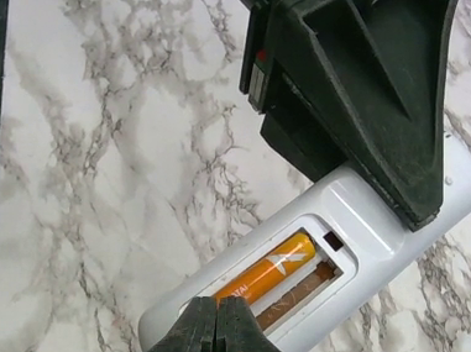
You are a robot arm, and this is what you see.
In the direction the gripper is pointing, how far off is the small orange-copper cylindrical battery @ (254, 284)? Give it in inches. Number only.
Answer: 0.4
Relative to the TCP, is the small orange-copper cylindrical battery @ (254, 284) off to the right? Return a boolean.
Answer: True
